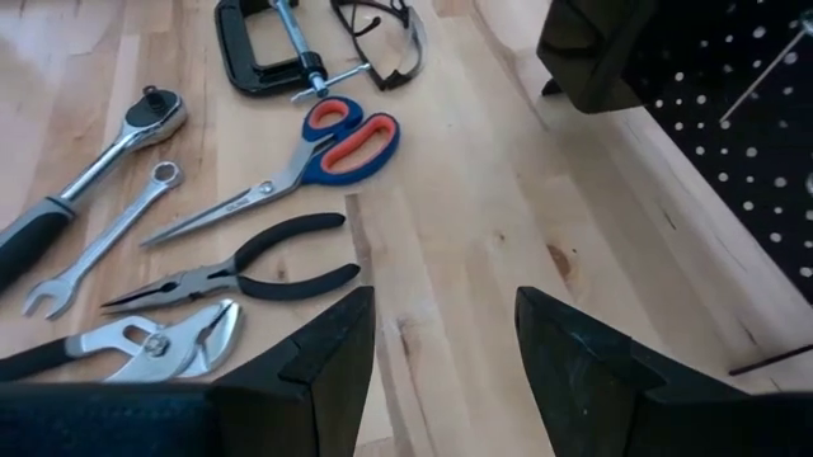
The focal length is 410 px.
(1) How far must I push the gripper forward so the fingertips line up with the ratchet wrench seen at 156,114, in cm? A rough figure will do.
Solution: 23 centimeters.
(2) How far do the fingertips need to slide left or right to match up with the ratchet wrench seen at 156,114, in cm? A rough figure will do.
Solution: 20 centimeters left.
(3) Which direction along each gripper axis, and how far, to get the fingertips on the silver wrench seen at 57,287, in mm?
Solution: 229 millimeters left, 67 millimeters down, 128 millimeters forward.
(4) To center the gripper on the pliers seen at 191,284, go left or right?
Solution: Left.
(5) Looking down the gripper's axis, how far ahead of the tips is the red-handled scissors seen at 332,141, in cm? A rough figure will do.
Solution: 23 centimeters.
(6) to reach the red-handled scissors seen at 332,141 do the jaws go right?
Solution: No.
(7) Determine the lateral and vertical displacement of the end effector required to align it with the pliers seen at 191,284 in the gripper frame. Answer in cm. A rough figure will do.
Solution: 14 centimeters left, 6 centimeters down.
